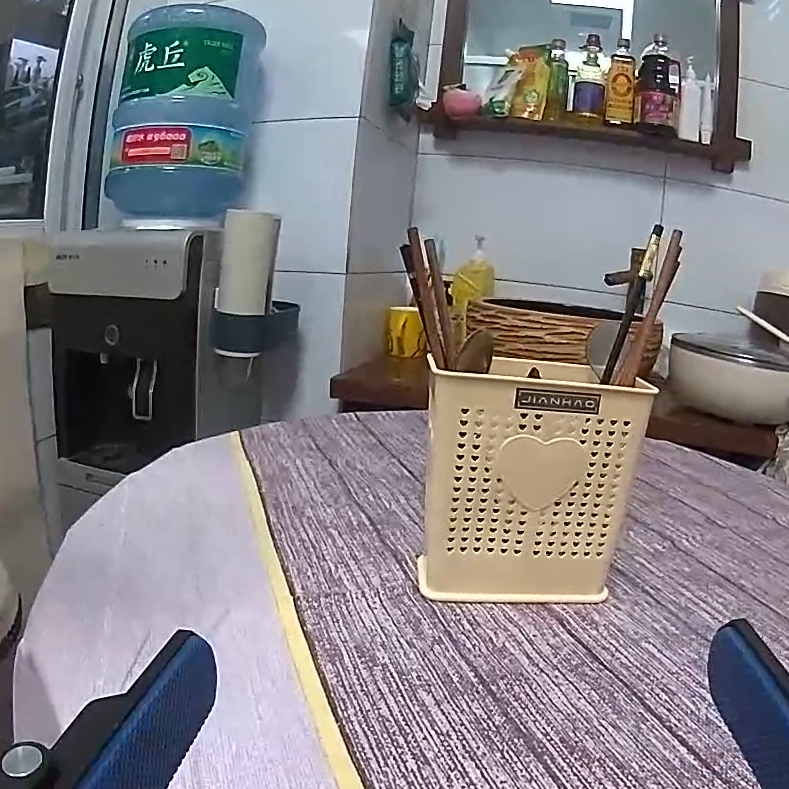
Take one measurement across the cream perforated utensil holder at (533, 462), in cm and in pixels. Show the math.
Actual size ~ 13.2 cm
Edge pixels: (427, 475), (629, 489)
Size in pixels = sqrt((629 - 427)**2 + (489 - 475)**2) = 202 px
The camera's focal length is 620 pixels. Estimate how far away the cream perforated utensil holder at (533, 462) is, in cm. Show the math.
Depth = focal length * actual size / size in pixels = 620 * 13.2 / 202 = 40.5 cm
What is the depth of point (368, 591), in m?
0.401
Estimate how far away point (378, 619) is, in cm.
37.5
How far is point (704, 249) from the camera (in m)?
1.305
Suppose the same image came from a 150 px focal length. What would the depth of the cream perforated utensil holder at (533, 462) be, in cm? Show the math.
Depth = focal length * actual size / size in pixels = 150 * 13.2 / 202 = 9.8 cm
